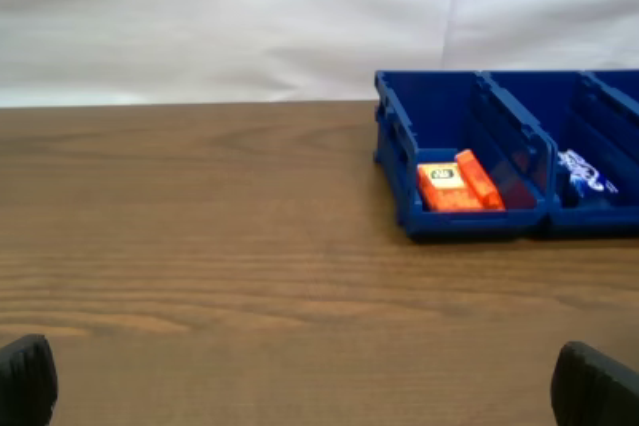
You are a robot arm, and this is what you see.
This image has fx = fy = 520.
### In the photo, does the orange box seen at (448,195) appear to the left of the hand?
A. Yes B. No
B.

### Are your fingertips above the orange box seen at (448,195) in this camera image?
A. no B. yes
A.

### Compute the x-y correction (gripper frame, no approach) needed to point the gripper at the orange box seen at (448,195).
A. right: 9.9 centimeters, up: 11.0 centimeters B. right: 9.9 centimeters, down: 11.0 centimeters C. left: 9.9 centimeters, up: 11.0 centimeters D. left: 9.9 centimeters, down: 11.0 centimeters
B.

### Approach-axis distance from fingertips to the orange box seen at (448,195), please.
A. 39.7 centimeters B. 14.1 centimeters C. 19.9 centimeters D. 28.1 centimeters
D.

